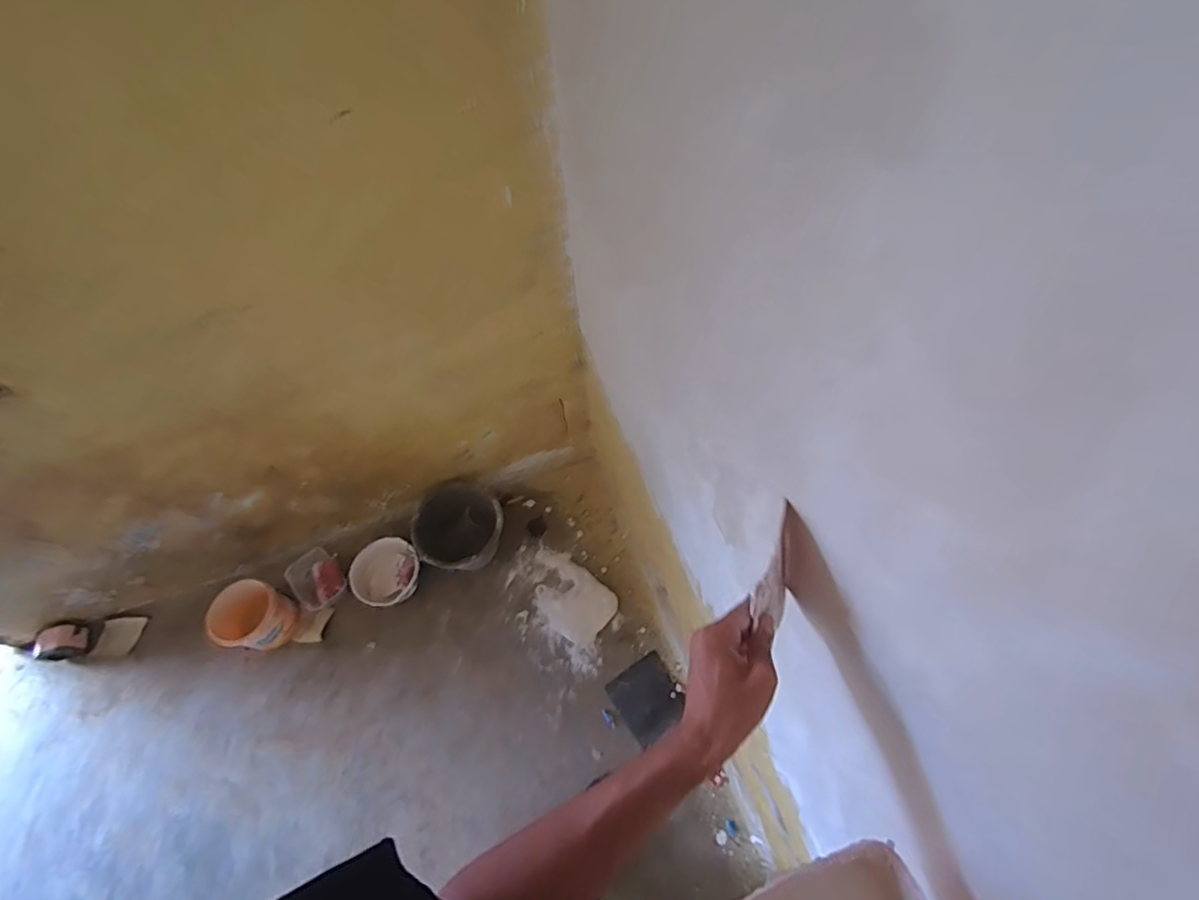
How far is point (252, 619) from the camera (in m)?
1.38
